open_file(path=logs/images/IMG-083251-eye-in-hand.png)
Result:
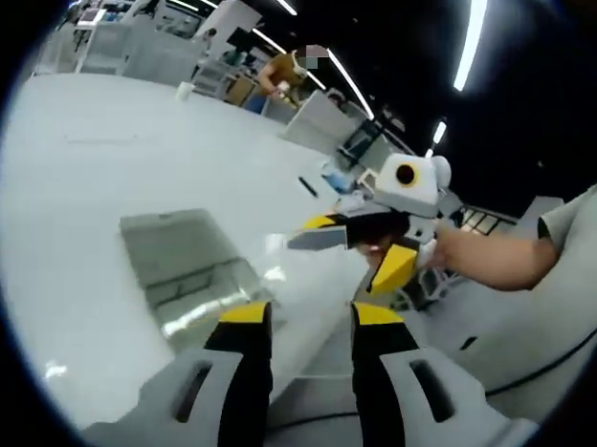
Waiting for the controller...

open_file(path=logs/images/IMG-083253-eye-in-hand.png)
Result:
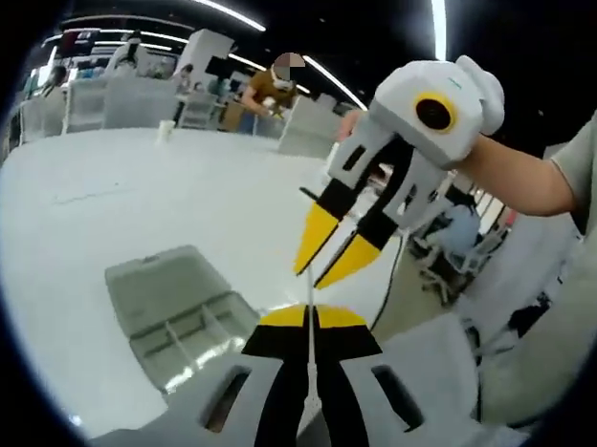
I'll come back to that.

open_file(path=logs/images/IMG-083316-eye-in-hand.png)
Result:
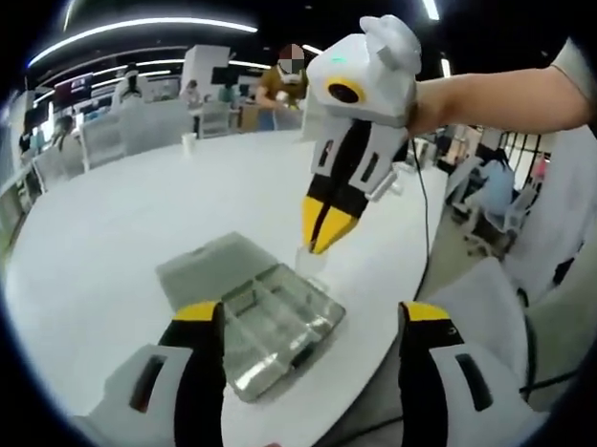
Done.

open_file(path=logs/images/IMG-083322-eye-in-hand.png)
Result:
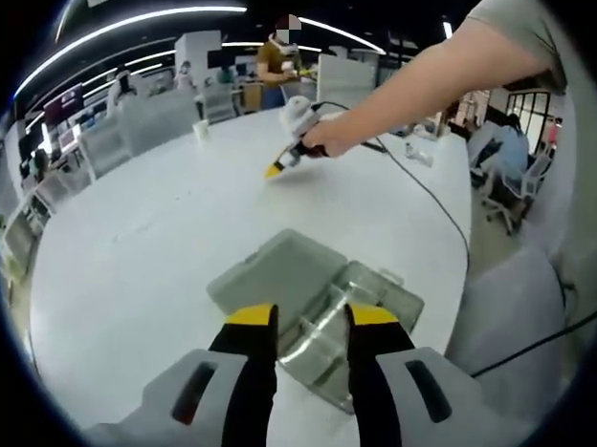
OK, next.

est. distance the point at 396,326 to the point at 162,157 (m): 0.88
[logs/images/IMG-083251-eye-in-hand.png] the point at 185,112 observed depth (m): 0.60
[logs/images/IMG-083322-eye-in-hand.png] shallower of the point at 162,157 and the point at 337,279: point at 337,279
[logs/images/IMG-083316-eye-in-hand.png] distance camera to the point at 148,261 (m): 0.29
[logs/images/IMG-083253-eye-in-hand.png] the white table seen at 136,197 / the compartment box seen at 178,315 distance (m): 0.33
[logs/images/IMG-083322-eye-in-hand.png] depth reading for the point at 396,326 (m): 0.08
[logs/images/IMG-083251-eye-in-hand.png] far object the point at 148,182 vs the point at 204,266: point at 148,182
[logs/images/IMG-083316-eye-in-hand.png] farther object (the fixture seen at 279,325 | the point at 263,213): point at 263,213
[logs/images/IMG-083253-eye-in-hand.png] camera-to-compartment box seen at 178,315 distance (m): 0.19
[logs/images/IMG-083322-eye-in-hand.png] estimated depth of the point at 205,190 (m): 0.46
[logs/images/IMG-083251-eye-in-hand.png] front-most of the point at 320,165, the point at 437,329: point at 320,165
